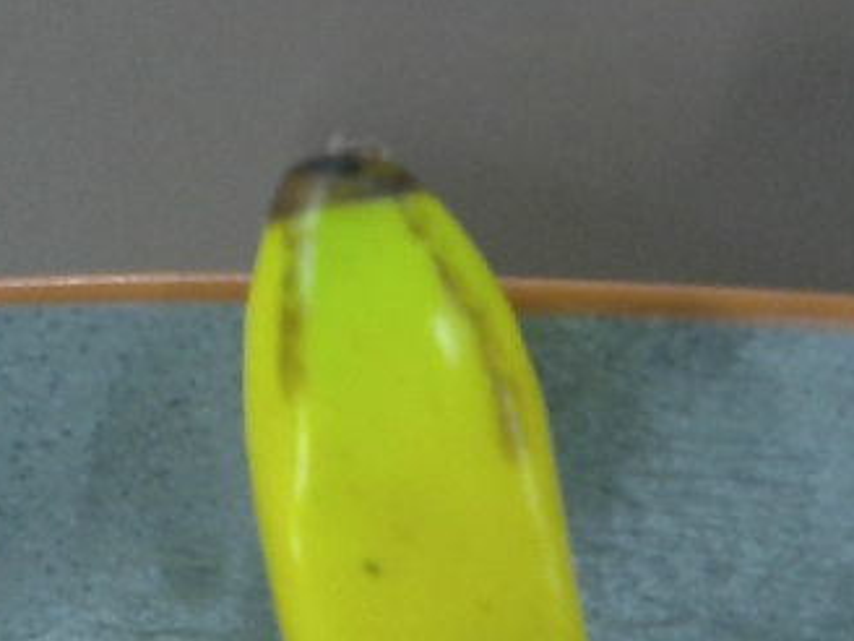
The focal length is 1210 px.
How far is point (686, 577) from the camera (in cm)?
16.7
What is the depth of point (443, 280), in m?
0.132
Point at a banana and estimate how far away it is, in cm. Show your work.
Position in the image: (402, 457)
Edge pixels: (258, 524), (556, 475)
Apparent size = sqrt((556 - 258)^2 + (524 - 475)^2) = 302 px
Real size ≈ 3.3 cm
Depth = focal length * real size / apparent size = 1210 * 3.3 / 302 = 13.2 cm
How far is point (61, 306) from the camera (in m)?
0.160
